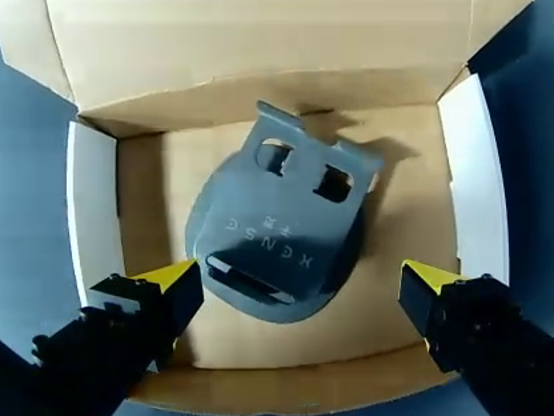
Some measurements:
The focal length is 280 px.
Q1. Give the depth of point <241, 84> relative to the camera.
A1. 4.2 in.

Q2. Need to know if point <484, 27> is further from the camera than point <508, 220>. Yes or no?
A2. No.

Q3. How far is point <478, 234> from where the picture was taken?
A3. 4.3 in.

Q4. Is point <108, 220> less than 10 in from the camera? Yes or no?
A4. Yes.

